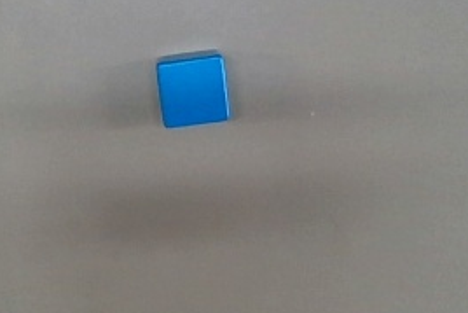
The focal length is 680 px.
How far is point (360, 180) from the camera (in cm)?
56.2
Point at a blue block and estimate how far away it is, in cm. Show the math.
Position in the image: (189, 79)
Edges: (188, 53), (196, 124)
Apparent size = √((196 − 188)² + (124 − 53)²) = 71 px
Physical size ≈ 5.3 cm
Depth = focal length × physical size ÷ apparent size = 680 × 5.3 ÷ 71 = 50.8 cm
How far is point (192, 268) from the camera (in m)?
0.578
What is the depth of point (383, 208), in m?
0.566
